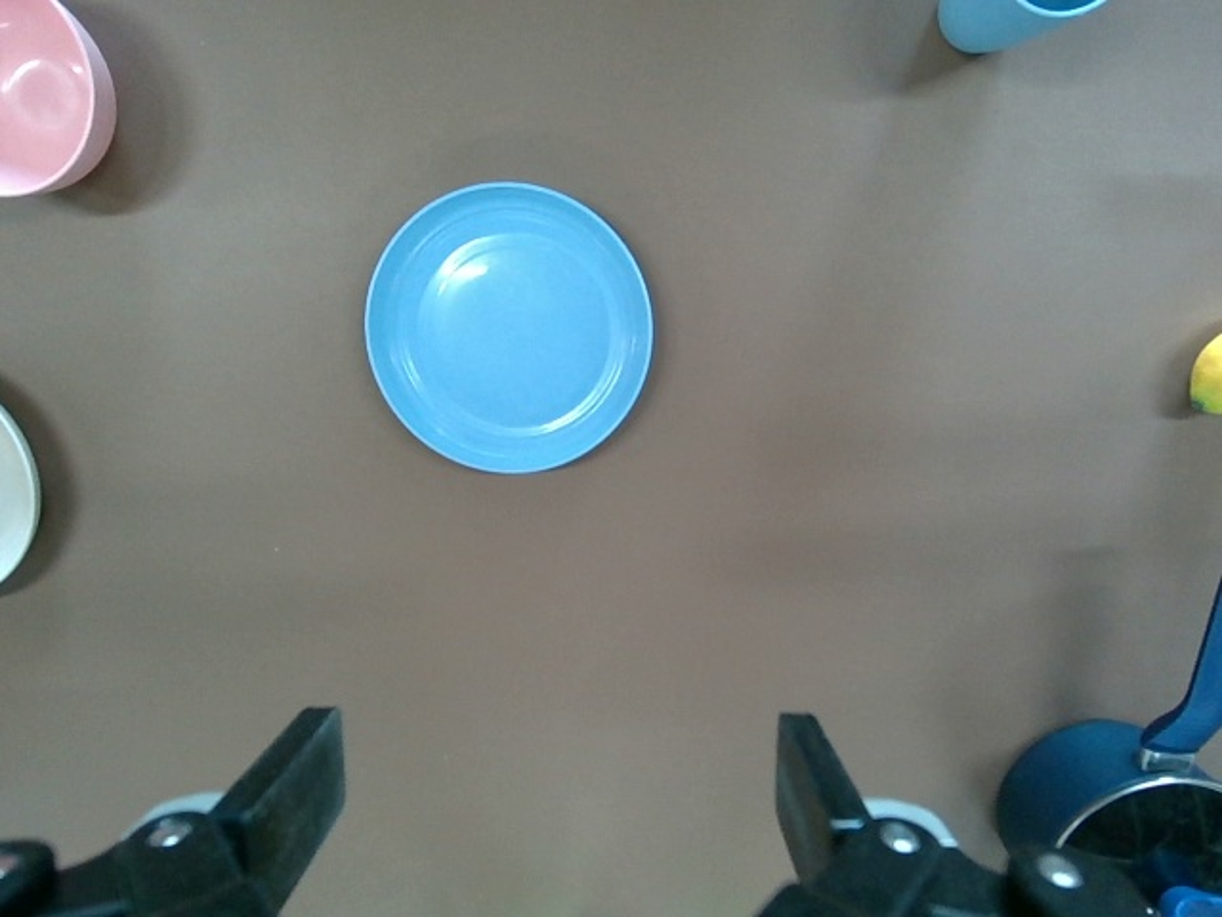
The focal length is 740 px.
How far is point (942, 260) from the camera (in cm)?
51.6
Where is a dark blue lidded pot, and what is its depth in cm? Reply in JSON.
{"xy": [1125, 820], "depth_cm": 52.2}
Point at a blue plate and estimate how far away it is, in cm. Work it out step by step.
Pixel: (508, 325)
Endpoints: (509, 182), (509, 472)
Apparent size = 472 - 182 = 290 px
True size ≈ 20.0 cm
Distance = focal length · true size / apparent size = 740 · 20.0 / 290 = 51.0 cm
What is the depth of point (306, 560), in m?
0.571
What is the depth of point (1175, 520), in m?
0.554
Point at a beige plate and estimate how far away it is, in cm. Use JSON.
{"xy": [10, 490], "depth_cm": 54.9}
